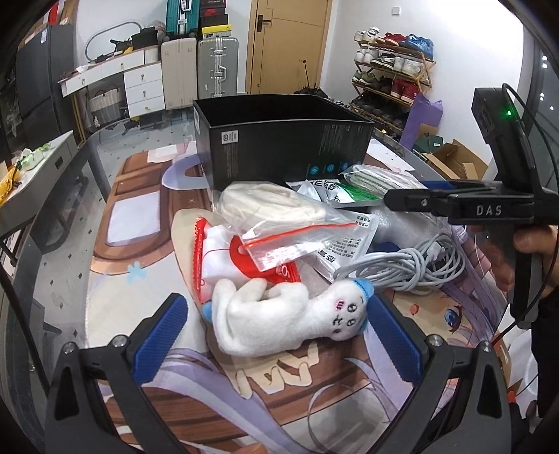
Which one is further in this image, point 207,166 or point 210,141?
point 207,166

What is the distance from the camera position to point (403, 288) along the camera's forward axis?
0.128 meters

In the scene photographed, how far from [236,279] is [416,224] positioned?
0.509 feet

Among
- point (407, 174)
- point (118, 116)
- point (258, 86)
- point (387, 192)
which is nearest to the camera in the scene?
point (387, 192)

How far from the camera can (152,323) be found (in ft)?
0.243

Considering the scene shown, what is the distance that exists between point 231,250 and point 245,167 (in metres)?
0.077

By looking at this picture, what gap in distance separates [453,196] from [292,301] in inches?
4.83

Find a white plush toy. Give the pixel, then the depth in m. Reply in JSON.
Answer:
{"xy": [280, 321], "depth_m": 0.095}

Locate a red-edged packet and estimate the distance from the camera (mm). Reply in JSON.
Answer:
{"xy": [217, 255], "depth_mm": 125}

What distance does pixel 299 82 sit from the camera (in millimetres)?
2125

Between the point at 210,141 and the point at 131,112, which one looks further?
the point at 131,112

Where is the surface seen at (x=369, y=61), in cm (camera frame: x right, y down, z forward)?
(71.6, -134.5, 117.6)

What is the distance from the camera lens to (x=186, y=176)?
0.219 m

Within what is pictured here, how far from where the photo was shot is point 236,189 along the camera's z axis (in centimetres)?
15.8

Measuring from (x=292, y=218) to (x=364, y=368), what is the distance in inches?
4.07

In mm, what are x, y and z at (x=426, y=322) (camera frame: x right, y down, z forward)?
(114, 70, 126)

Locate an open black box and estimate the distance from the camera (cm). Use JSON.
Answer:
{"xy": [280, 150], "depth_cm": 17.3}

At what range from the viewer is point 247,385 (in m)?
0.095

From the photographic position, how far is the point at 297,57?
6.113 ft

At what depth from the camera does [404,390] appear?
9.1 cm

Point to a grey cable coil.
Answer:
(412, 265)
